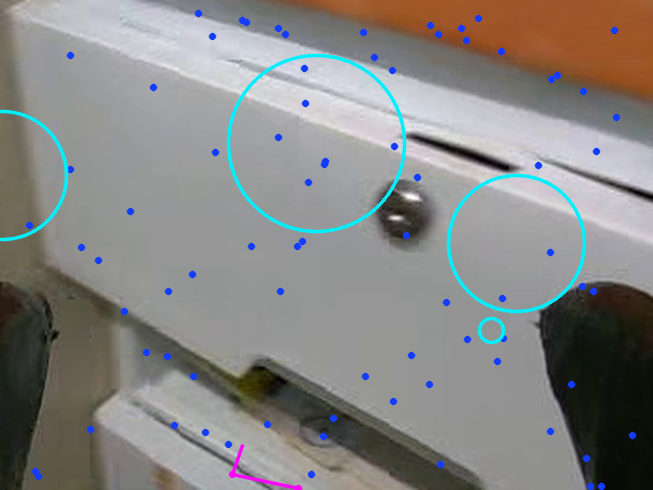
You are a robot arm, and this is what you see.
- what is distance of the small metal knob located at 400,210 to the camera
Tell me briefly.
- 24.9 centimeters, roughly.
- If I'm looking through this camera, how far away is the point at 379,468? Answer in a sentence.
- It's 40.4 centimeters away.
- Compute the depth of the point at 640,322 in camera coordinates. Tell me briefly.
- Maybe 8.8 centimeters.
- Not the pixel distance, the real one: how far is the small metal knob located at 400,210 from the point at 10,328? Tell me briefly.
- Just about 17.8 centimeters.
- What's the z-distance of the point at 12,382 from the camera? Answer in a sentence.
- Its depth is about 8.2 centimeters.
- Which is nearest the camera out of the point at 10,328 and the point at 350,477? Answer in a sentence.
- The closer one is the point at 10,328.
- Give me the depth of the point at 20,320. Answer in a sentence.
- It's 8.5 centimeters away.
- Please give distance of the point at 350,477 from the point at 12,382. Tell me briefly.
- approx 34.2 centimeters
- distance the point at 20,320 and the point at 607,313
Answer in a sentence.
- The distance is about 6.8 centimeters.
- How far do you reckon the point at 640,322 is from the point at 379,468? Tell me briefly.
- Around 33.5 centimeters, point to point.
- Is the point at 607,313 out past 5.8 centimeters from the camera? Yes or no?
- yes
